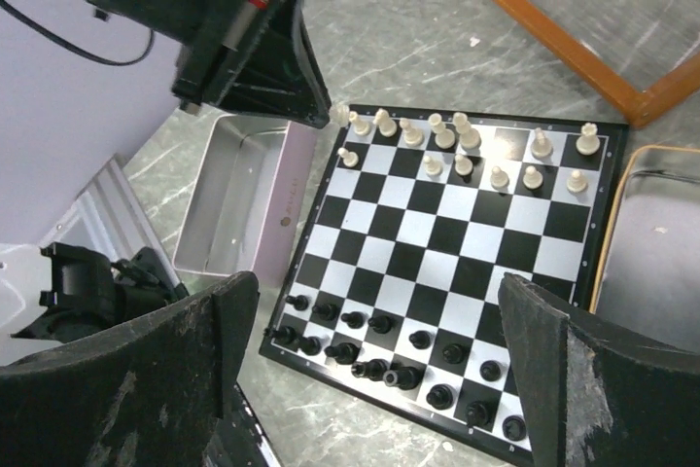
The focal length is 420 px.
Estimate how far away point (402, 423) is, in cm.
35.8
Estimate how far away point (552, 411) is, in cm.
9.9
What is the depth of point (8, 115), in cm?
52.4
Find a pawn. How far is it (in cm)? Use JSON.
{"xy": [350, 158], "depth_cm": 43.8}
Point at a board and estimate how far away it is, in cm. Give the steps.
Position in the image: (415, 238)
Endpoints: (392, 412), (500, 116)
Size in the image = √((500 − 392)² + (412 − 116)²) = 315 px
Real size ≈ 28.1 cm
Distance from the camera = focal length × real size ÷ size in the image = 420 × 28.1 ÷ 315 = 37.5 cm
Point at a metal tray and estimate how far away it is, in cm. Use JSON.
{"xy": [696, 277], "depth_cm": 30.8}
